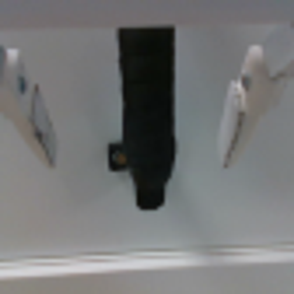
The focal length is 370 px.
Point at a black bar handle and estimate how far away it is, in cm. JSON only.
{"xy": [148, 110], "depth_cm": 18.9}
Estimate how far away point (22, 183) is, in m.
0.29
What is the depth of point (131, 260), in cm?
31.7
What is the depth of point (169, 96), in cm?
19.0
